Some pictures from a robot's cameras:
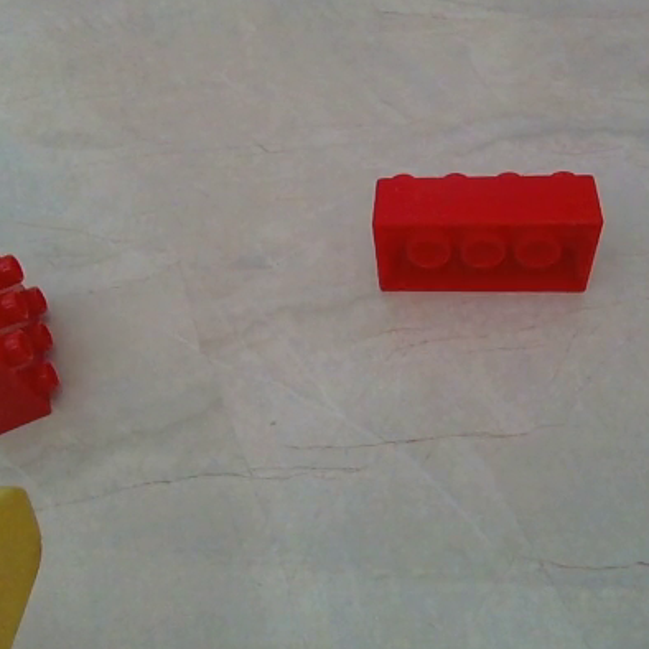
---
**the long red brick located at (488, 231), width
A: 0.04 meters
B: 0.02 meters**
A: 0.04 meters

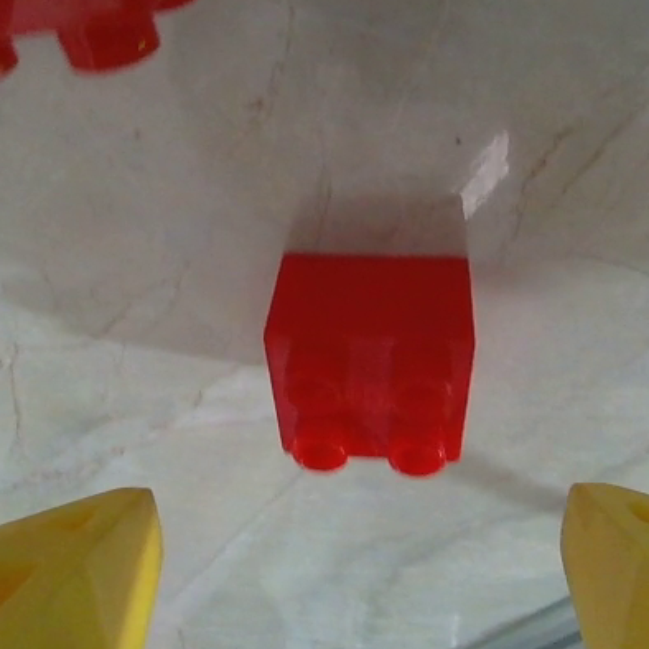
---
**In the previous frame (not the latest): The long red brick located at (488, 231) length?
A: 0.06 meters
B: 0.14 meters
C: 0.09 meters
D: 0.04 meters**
A: 0.06 meters

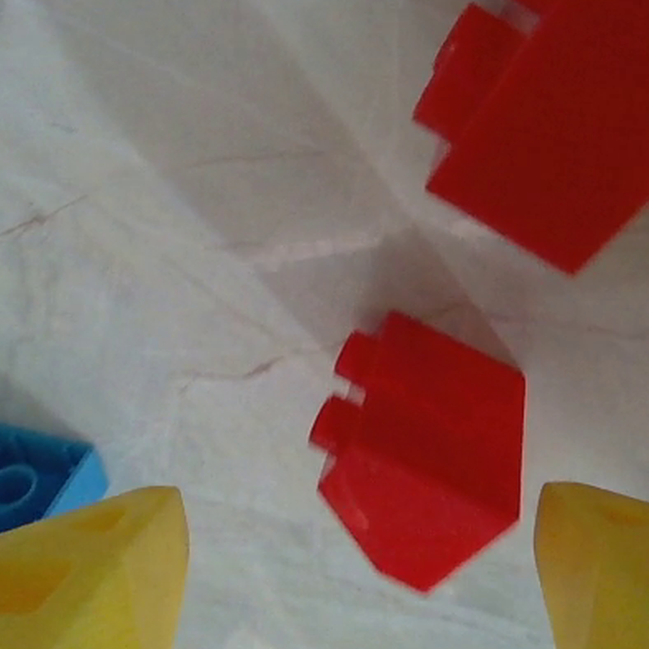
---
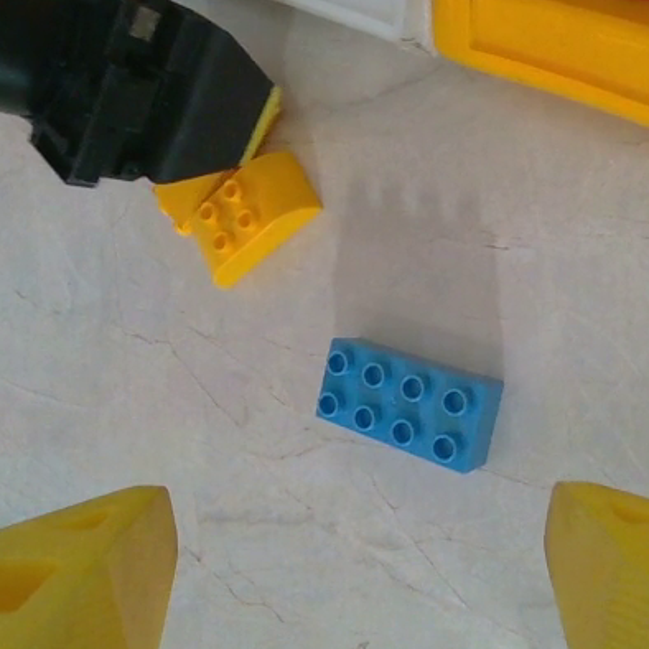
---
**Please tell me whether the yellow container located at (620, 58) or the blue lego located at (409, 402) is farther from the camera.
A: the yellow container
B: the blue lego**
B: the blue lego

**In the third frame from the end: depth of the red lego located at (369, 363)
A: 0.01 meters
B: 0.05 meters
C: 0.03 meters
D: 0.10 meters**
D: 0.10 meters

